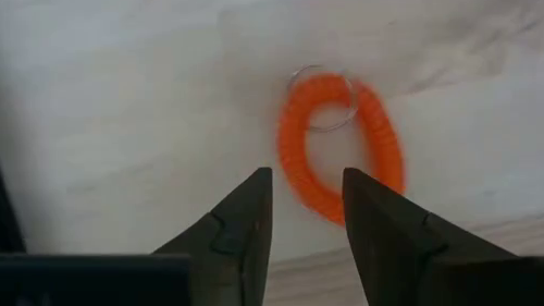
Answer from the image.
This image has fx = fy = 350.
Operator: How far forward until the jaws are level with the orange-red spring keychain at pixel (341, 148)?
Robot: Approx. 30 millimetres
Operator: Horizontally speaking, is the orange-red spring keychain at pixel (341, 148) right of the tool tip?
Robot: Yes
